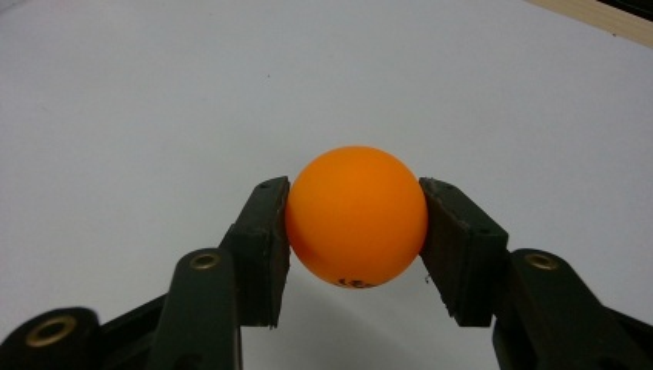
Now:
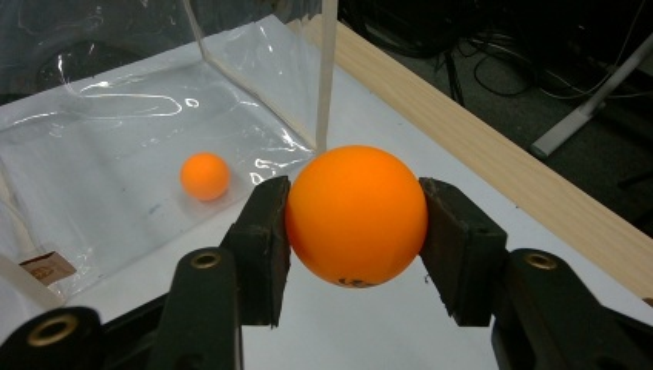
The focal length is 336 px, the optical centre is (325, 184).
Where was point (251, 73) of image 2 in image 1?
out of view
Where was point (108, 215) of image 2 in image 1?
out of view
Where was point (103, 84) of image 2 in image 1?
out of view
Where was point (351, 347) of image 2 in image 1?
[223, 62]
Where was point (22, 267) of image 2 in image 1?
out of view
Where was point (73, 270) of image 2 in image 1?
out of view
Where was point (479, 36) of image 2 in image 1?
out of view
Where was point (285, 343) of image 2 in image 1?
[151, 69]
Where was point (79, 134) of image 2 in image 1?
out of view
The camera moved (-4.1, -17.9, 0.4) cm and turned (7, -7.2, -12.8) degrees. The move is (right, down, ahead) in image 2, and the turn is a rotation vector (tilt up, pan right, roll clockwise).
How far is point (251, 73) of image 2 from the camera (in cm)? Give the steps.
Same point in image 1: out of view, so can't triangulate
Depth ≈ 37.9 cm
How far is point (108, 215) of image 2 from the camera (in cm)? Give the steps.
Same point in image 1: out of view, so can't triangulate
Depth ≈ 27.9 cm
